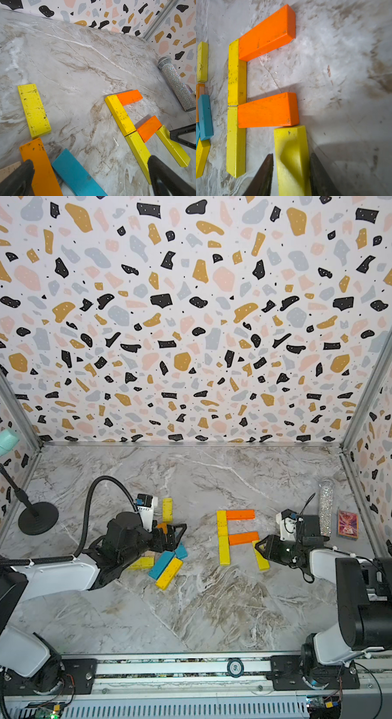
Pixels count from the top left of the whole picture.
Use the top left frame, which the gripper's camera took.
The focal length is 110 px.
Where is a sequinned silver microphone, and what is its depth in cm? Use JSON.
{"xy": [177, 85], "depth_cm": 40.0}
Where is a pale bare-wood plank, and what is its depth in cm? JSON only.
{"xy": [4, 173], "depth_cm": 12.9}
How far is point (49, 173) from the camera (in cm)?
14.5
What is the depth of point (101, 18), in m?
0.469
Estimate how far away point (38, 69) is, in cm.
23.9
